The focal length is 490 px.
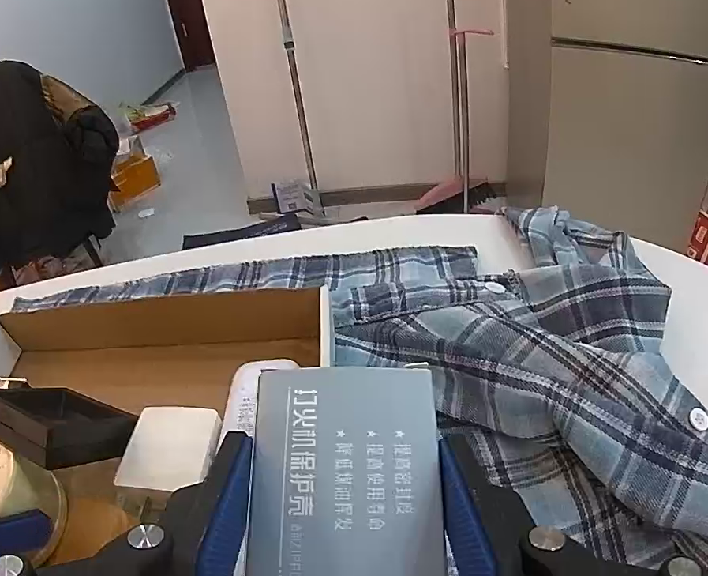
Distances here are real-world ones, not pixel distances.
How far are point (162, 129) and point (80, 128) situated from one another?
1.733 m

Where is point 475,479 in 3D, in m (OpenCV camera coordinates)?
(0.026, 0.039, 0.093)

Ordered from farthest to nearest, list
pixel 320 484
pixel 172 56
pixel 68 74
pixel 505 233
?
1. pixel 172 56
2. pixel 68 74
3. pixel 505 233
4. pixel 320 484

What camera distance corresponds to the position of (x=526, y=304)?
275mm

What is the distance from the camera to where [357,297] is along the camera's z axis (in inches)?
11.93

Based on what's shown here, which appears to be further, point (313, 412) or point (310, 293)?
point (310, 293)

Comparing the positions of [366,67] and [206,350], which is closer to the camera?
[206,350]

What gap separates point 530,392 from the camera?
200mm

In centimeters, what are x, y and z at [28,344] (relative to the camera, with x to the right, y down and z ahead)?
(-22.9, 3.7, 28.5)

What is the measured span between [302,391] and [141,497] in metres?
0.127

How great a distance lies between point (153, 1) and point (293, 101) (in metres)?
2.880

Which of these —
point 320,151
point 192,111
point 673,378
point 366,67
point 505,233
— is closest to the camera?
point 673,378

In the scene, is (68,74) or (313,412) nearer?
(313,412)

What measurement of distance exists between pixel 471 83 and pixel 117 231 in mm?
1502

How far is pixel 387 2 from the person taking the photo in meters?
1.283

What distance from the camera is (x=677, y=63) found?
89.0cm

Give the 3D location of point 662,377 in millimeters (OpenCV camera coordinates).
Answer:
(154, 42, 203)

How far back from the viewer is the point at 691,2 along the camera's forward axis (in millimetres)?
779

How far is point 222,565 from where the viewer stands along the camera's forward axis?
76 millimetres

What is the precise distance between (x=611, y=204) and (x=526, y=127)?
1.051ft

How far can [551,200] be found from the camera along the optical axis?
1190mm

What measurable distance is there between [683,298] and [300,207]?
1.532 metres

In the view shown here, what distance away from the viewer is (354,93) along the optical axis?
147.7 centimetres
